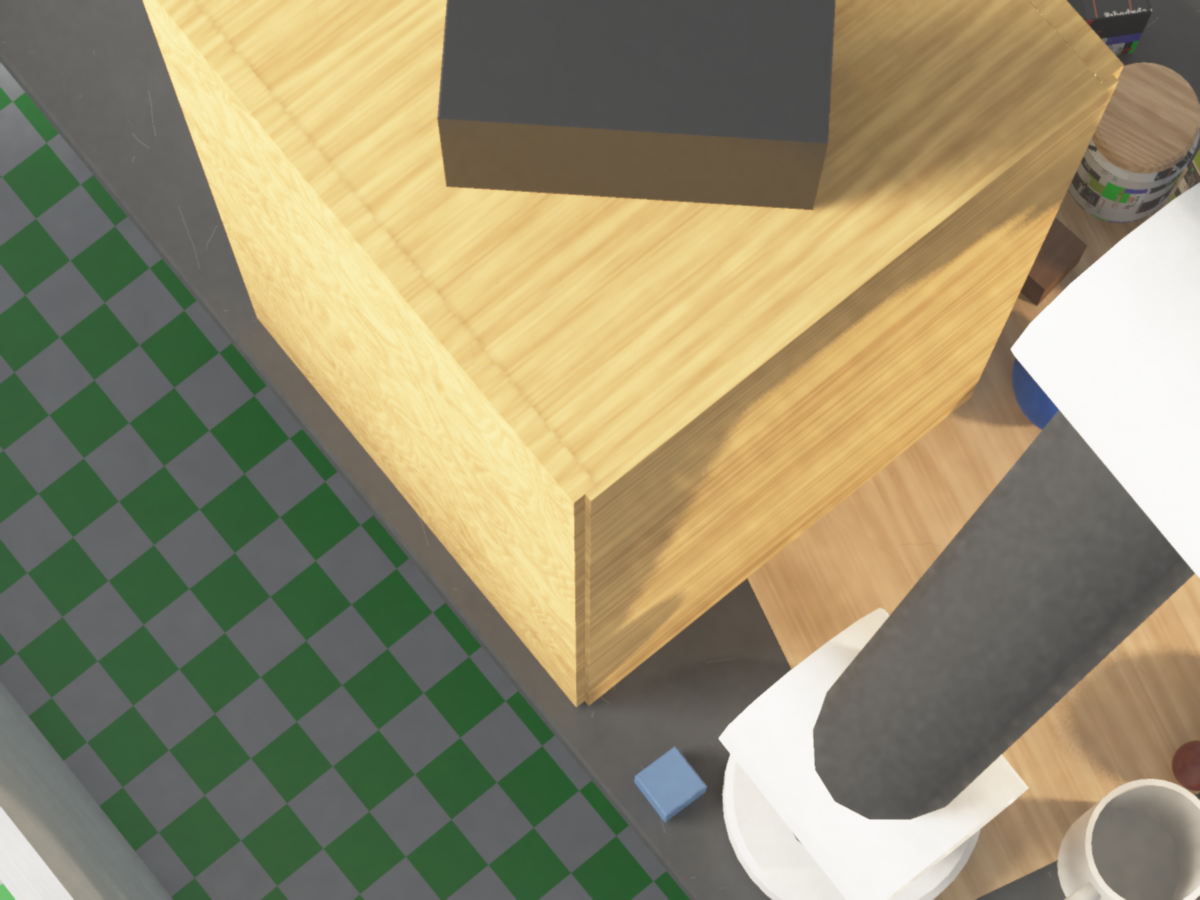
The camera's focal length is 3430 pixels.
1. Which sits further from the lens, the box @ (639, 98) or the block @ (670, 784)?
block
2. How much farther from the viewer is the jar @ (1138, 145) than the surface at (189, 87)? Give it in feet. Round it.
1
3. Less than 4ft from the camera: is that where the surface at (354, 336) is?
No.
4. What distance is the surface at (550, 340) from the camera at? Give it in feet. Round it.
4
